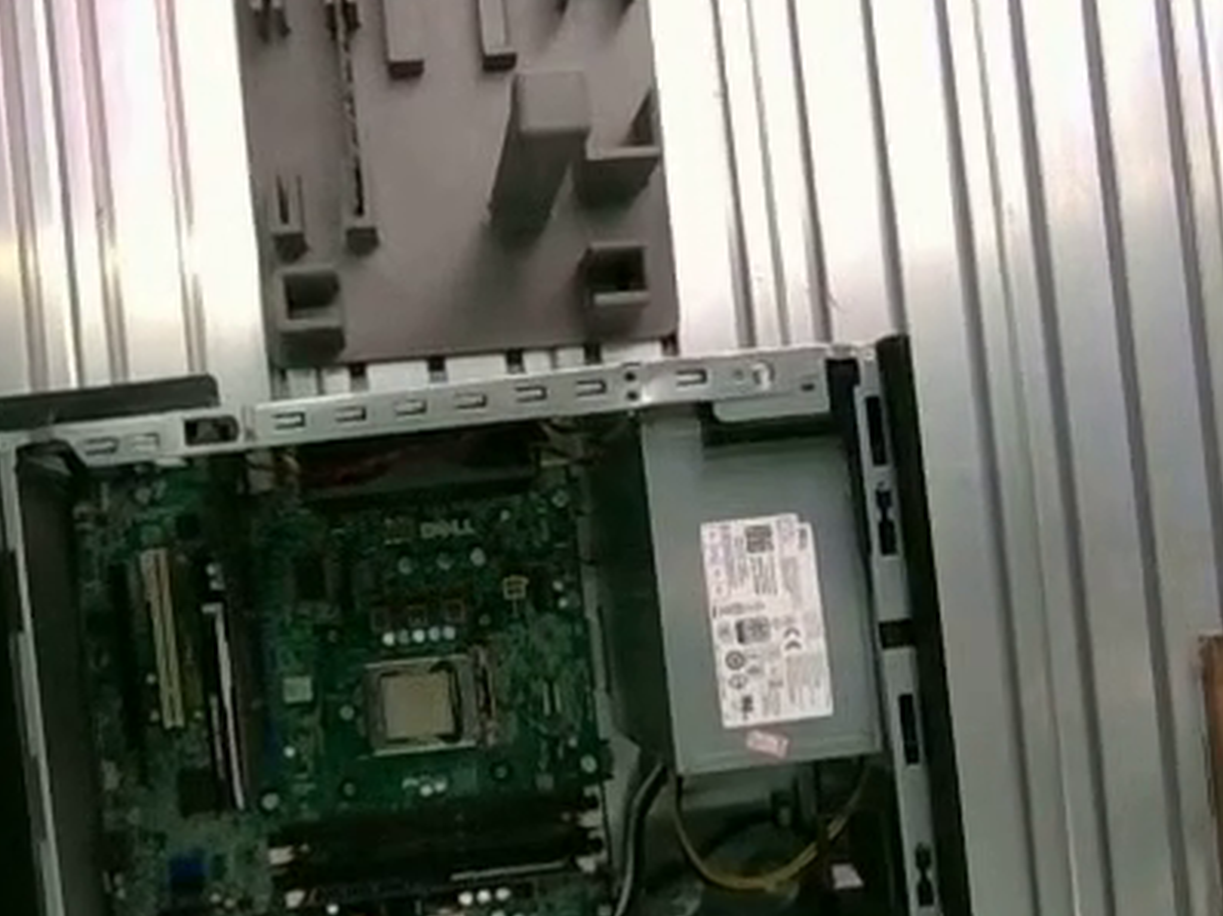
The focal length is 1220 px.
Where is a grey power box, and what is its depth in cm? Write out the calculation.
Location: (739, 600)
Edge pixels: (717, 431), (753, 767)
Span in pixels = √((753 - 717)² + (767 - 431)²) = 338 px
Real span ≈ 12.8 cm
Depth = focal length × real span / span in pixels = 1220 × 12.8 / 338 = 46.2 cm
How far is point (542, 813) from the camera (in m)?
0.598
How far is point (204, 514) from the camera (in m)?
0.593
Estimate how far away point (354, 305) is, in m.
0.606
